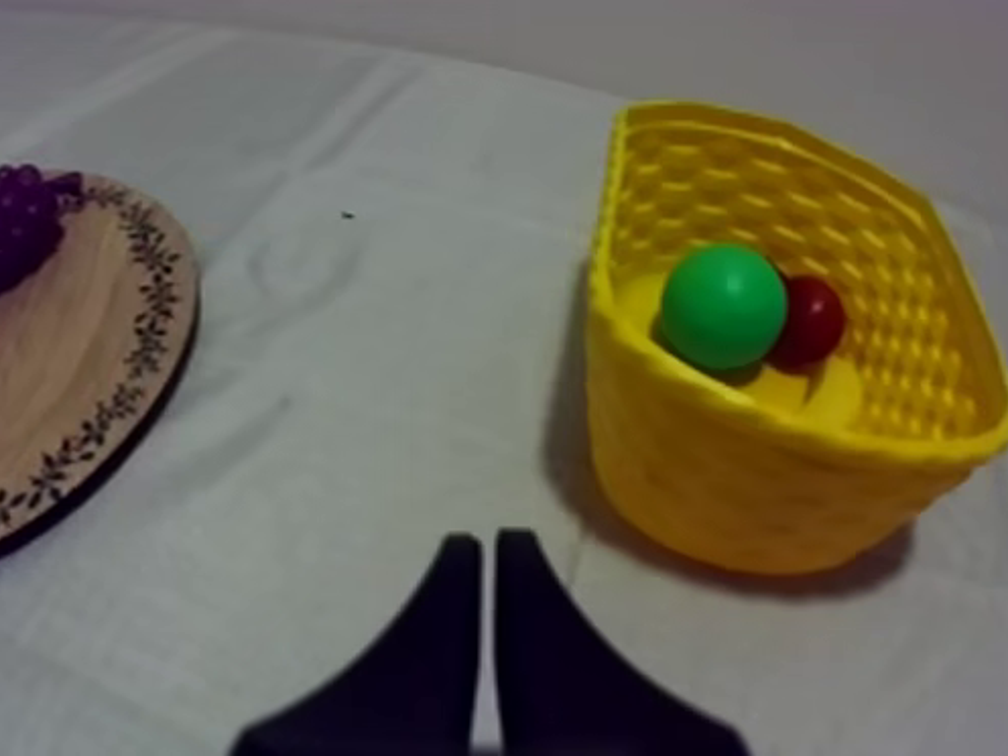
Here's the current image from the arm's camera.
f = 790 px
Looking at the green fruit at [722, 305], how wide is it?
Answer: From the image, the width of the green fruit at [722, 305] is estimated at 6.1 cm.
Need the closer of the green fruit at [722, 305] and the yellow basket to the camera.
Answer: Of the green fruit at [722, 305] and the yellow basket, the shallower in depth is the yellow basket.
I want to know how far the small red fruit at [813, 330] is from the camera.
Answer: The small red fruit at [813, 330] appears at a camera distance of 39.0 cm.
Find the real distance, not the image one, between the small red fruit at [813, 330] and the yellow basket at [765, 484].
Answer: In the real scene, the small red fruit at [813, 330] and the yellow basket at [765, 484] are separated by 16.2 cm, point to point.
